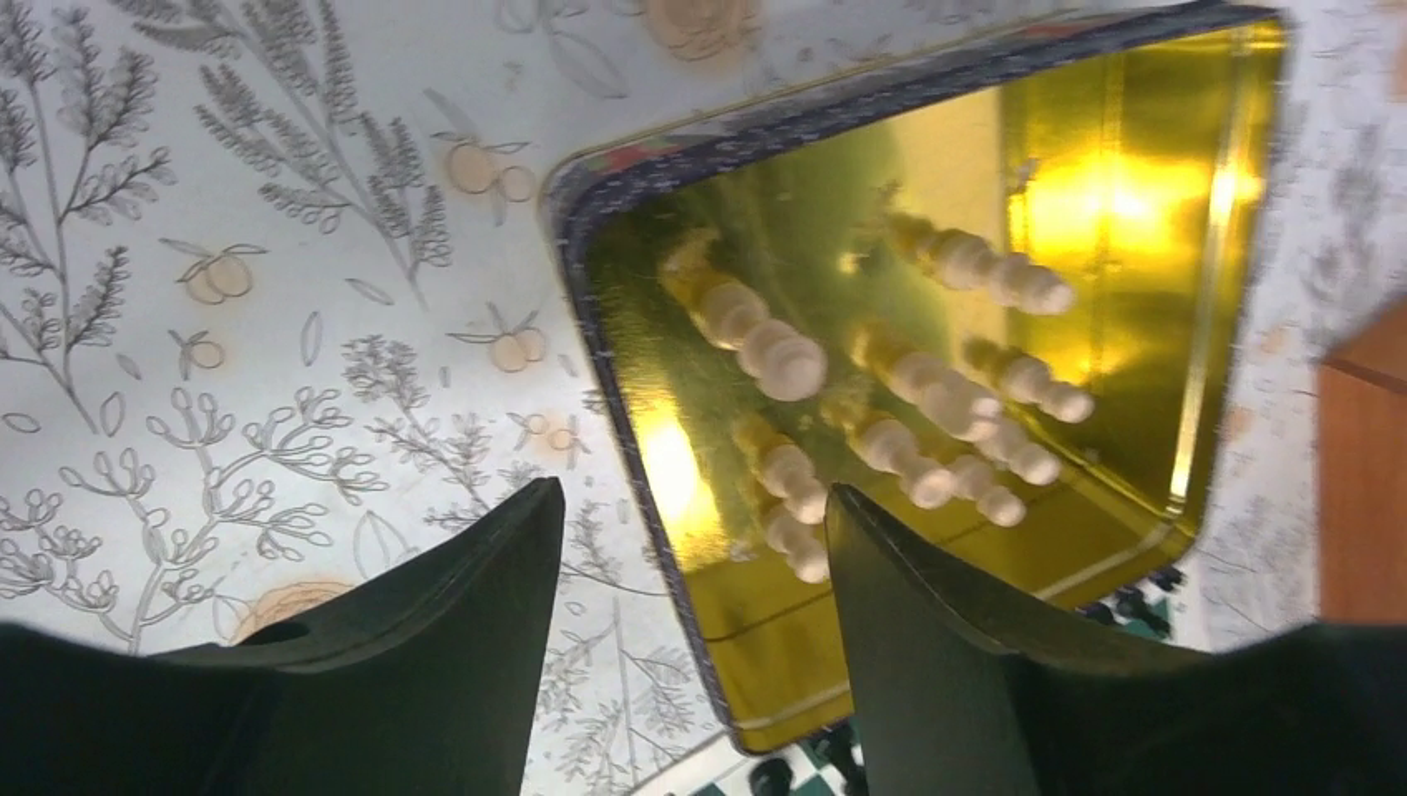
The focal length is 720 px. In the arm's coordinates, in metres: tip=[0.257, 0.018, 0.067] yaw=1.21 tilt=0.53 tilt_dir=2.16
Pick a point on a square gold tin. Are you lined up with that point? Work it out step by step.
Square gold tin: at (1087, 161)
Going straight down, the gripper lands at: (630, 383)
Error right in the picture ≈ 0.139 m
Error up in the picture ≈ 0.057 m
Picture right, in the arm's axes = (cos(yaw), sin(yaw)) = (cos(1.21), sin(1.21)) = (0.353, 0.936)
Picture up, in the arm's axes = (-sin(yaw), cos(yaw)) = (-0.936, 0.353)
Move = error right × picture right + error up × picture up = 0.139 × (0.353, 0.936) + 0.057 × (-0.936, 0.353) = (-0.004, 0.150) m
Goal = tip + move = (0.257, 0.018) + (-0.004, 0.150) = (0.253, 0.168) m
Distance to move = √((-0.004)² + 0.150²) = 0.150 m
Lined up (within 0.02 m)? 0.150 ≥ 0.02, so no
